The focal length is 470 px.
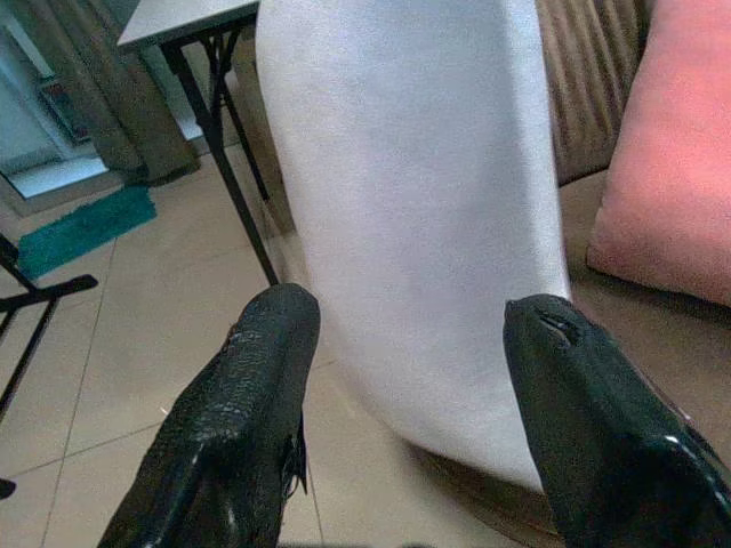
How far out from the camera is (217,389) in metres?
0.06

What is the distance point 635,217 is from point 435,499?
1.960 ft

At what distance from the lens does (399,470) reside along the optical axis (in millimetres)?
885

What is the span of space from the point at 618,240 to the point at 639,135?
0.12 meters

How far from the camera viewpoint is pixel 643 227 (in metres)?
0.52

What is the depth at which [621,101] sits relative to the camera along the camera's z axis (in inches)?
27.35

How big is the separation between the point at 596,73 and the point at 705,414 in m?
0.48

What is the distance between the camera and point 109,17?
1.38 meters

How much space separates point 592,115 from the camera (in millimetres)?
697

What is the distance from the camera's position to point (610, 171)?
0.58 m

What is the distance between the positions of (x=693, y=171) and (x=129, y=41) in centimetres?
76.3

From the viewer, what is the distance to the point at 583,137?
70.7 centimetres

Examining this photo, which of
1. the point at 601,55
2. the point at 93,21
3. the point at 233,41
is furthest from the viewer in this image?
the point at 93,21

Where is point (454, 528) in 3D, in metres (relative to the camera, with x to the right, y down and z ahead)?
(0.145, 0.442, 0.812)

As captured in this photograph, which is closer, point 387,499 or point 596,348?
point 596,348

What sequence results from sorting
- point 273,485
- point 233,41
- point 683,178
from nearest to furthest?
point 273,485, point 683,178, point 233,41

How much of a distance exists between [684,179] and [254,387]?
552 millimetres

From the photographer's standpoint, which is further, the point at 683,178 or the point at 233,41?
the point at 233,41

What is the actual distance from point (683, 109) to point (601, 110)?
215 mm

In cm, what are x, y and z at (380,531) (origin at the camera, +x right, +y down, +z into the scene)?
(1.8, 45.5, 82.4)

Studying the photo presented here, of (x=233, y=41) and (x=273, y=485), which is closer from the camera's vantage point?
(x=273, y=485)

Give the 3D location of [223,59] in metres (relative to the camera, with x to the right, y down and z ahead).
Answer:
(-0.290, -0.423, 0.911)

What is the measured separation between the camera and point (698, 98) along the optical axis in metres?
0.48
